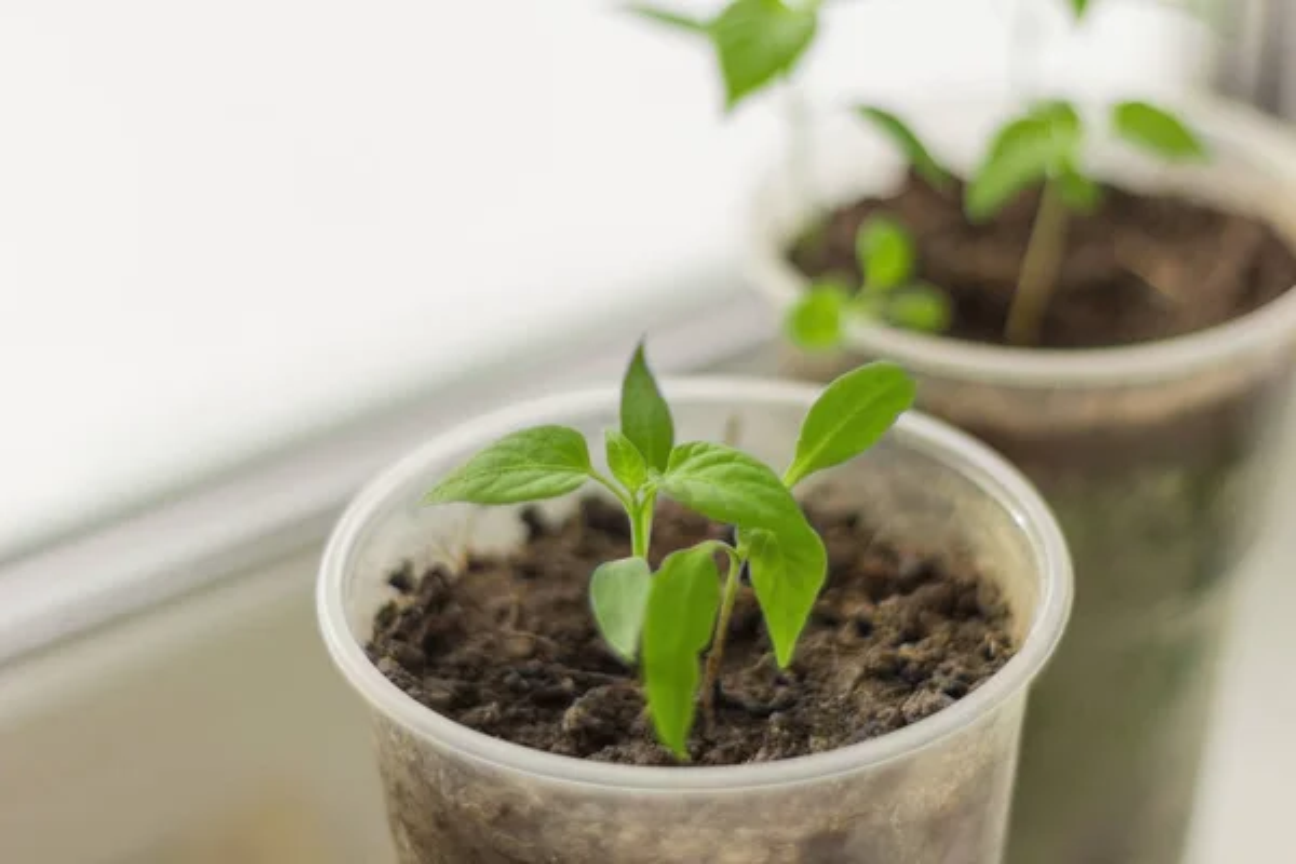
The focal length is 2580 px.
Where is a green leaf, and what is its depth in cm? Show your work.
Pixel: (679, 640)
Opposite edges: (666, 744), (690, 549)
Apparent size = √((690 − 666)² + (744 − 549)²) = 196 px
True size ≈ 2.2 cm
Distance = focal length × true size / apparent size = 2580 × 2.2 / 196 = 29.0 cm
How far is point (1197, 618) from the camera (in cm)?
42.9
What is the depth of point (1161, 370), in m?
0.39
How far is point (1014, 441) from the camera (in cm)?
40.0
